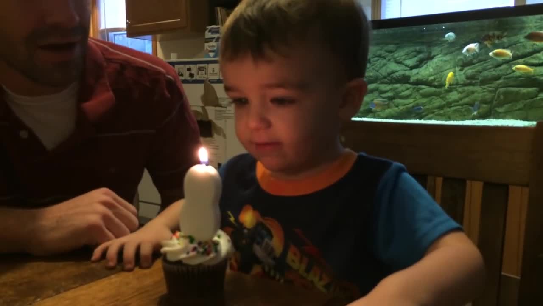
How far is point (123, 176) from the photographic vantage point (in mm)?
1129

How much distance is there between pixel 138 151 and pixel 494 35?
2.68 metres

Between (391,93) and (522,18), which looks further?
(391,93)

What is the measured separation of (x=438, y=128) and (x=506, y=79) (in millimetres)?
2548

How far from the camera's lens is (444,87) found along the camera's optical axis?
325cm

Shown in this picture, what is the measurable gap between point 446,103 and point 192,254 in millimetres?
3061

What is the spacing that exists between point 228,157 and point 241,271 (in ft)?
7.30

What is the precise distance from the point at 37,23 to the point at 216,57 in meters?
2.39

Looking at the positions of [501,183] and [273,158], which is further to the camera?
[501,183]

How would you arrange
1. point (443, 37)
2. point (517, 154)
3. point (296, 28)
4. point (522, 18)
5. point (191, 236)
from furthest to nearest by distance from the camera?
point (443, 37) → point (522, 18) → point (517, 154) → point (296, 28) → point (191, 236)

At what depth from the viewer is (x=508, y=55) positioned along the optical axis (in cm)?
309

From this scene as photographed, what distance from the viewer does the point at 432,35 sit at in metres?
3.15

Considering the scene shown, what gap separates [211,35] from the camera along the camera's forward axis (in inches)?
135

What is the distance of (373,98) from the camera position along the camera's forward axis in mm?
3432

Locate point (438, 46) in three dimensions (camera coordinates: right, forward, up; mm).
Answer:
(1159, 3248, 736)

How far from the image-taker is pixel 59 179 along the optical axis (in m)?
1.03

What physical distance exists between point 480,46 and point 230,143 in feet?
5.88

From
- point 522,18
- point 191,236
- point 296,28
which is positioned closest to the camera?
point 191,236

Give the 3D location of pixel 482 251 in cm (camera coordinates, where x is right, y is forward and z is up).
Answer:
(40, 90, -19)

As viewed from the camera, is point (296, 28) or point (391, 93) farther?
point (391, 93)

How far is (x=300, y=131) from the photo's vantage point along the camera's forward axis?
66cm

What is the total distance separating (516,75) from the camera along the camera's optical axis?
3059 mm

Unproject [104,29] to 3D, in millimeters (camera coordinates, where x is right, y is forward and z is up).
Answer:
(-2264, 6359, 1666)
